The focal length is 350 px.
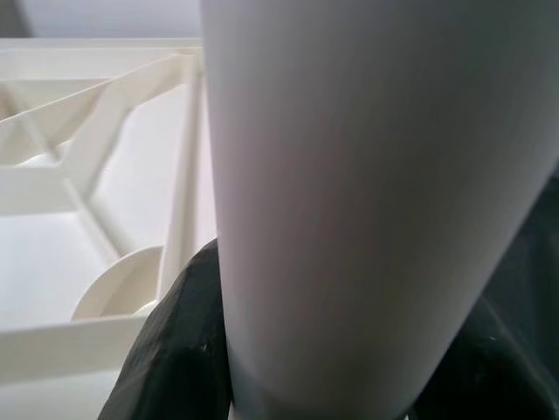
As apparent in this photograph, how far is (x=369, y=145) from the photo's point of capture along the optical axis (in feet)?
0.159

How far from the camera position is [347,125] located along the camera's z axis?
0.158 ft

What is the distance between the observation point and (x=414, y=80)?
45 millimetres

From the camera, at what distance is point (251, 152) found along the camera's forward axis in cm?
5.5

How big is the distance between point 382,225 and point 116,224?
0.552 feet

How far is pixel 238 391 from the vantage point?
64 mm

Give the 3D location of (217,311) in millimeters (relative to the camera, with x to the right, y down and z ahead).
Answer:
(-11, 18, 62)

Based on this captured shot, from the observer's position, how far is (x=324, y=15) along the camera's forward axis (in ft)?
0.142

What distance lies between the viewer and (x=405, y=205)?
0.051 metres

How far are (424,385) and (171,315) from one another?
45 mm

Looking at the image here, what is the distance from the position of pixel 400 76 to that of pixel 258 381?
5.2 centimetres

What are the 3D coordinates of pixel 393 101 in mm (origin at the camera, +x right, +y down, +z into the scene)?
(15, -14, 46)

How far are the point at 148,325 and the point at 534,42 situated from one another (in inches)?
2.75

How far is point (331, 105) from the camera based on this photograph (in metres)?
0.048

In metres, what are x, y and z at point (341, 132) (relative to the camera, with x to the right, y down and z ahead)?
(0.008, -0.010, 0.049)

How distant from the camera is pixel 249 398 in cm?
6.3
